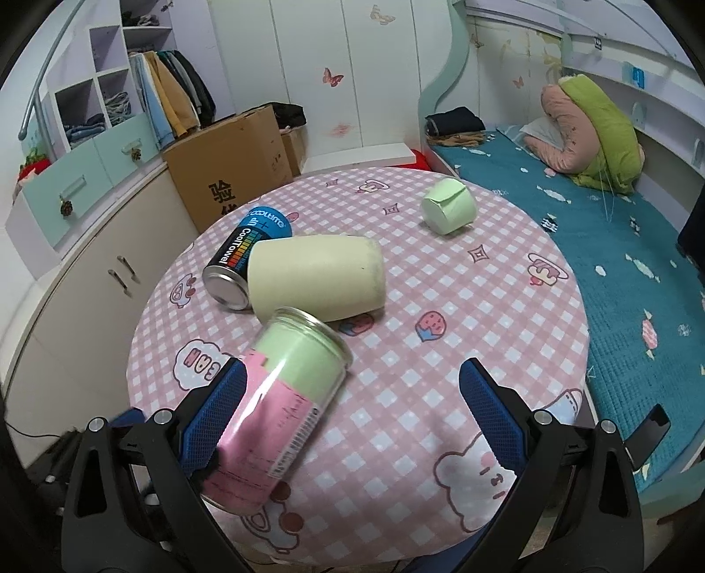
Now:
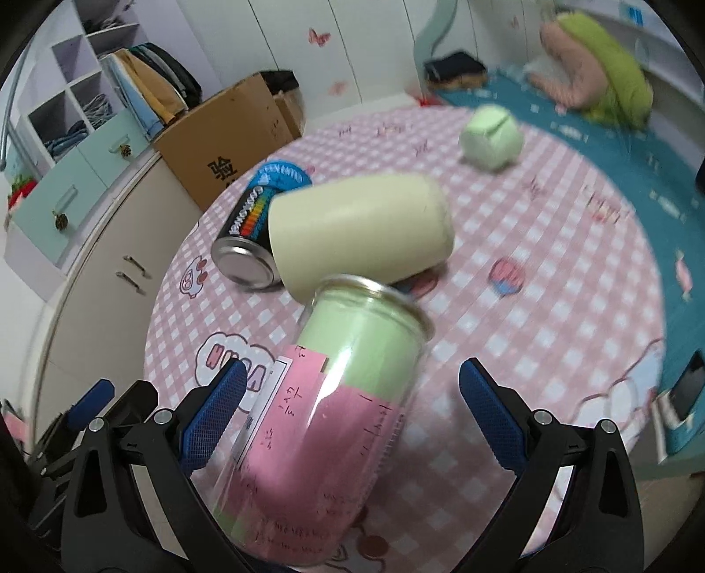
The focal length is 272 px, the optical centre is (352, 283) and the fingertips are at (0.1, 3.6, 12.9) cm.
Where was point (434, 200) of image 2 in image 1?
[372, 262]
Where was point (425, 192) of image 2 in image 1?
[365, 255]
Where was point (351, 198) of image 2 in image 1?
[311, 252]
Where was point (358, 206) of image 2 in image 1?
[315, 259]
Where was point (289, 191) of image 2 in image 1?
[270, 236]
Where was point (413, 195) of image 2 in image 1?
[356, 256]
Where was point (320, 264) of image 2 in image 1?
[281, 298]
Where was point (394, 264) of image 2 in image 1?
[336, 306]
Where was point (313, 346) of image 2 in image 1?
[263, 351]
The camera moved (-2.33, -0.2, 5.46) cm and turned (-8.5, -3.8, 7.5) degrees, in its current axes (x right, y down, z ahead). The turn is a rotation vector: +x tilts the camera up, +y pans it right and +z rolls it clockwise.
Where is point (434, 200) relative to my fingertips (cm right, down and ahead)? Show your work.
In image 1: (372, 262)
Lens distortion: too large to triangulate
Depth by eye ≈ 14.5 cm
Right of the camera ≈ 4.7 cm
Down from the camera ≈ -4.8 cm
Offset = (right, down, depth) - fingertips = (4.7, -4.8, 14.5) - (0.1, 3.6, 12.9) = (4.6, -8.4, 1.6) cm
Between the fingers? no
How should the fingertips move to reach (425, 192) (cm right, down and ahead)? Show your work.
In image 1: (365, 255)
Lens distortion: too large to triangulate
Depth by eye ≈ 14.6 cm
Right of the camera ≈ 4.2 cm
Down from the camera ≈ -5.2 cm
Offset = (right, down, depth) - fingertips = (4.2, -5.2, 14.6) - (0.1, 3.6, 12.9) = (4.1, -8.8, 1.7) cm
Between the fingers? no
